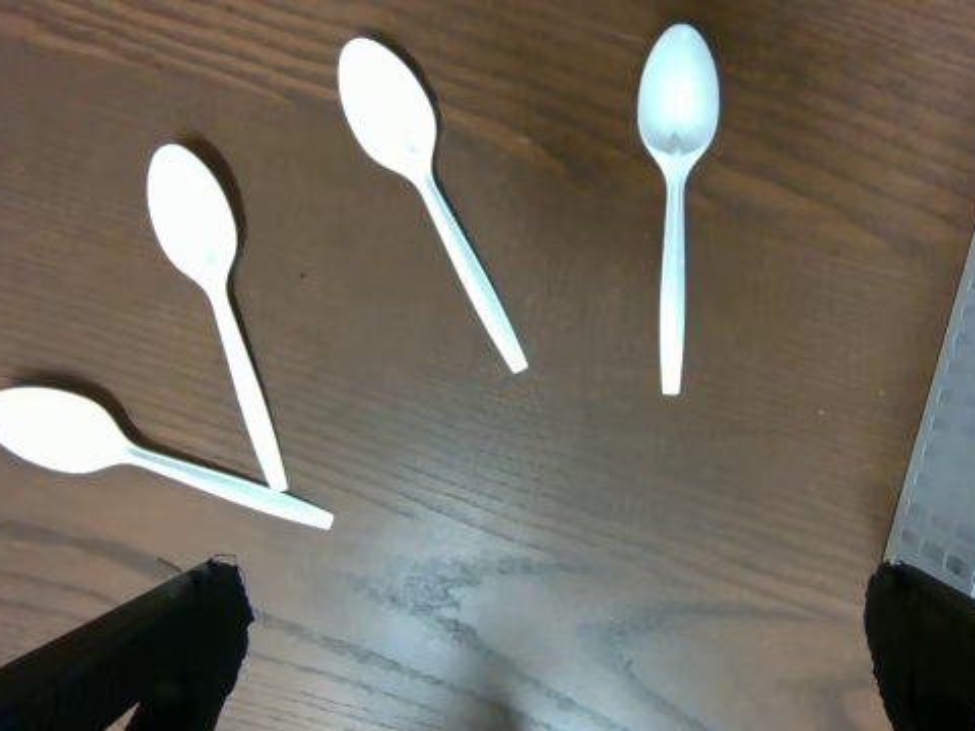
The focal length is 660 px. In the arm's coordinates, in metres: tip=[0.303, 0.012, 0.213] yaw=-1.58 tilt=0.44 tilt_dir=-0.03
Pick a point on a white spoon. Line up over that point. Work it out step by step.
White spoon: pixel (677, 84)
Going straight down, the gripper lands at: (543, 430)
Offset right in the picture ≈ 0.060 m
Offset up in the picture ≈ 0.161 m
Picture right, in the arm's axes = (cos(yaw), sin(yaw)) = (cos(-1.58), sin(-1.58)) = (-0.009, -1.000)
Picture up, in the arm's axes = (-sin(yaw), cos(yaw)) = (1.000, -0.009)
Move = offset right × picture right + offset up × picture up = 0.060 × (-0.009, -1.000) + 0.161 × (1.000, -0.009) = (0.160, -0.061) m
New position = tip + move = (0.303, 0.012) + (0.160, -0.061) = (0.463, -0.049) m
Length of the move = √(0.160² + (-0.061)²) = 0.171 m
Lined up to begin with (within 0.02 m)? 0.171 ≥ 0.02, so no
